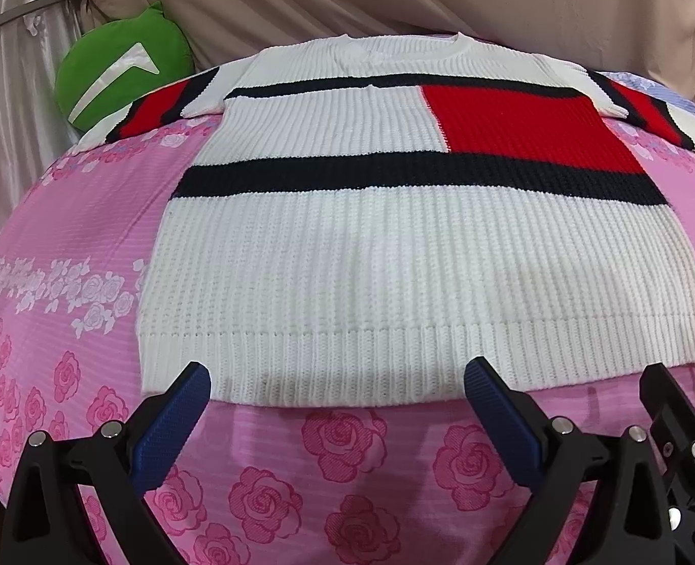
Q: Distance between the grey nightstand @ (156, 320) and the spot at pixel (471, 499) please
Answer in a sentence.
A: I can't find the grey nightstand in this picture.
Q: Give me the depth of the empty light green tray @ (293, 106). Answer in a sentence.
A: No empty light green tray in view, so I can't say.
